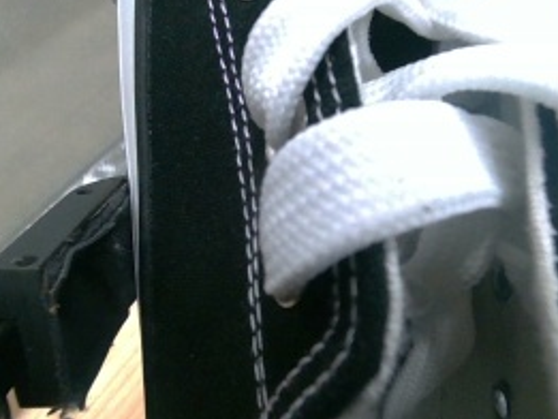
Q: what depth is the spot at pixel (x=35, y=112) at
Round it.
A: 0.32m
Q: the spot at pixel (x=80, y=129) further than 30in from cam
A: no
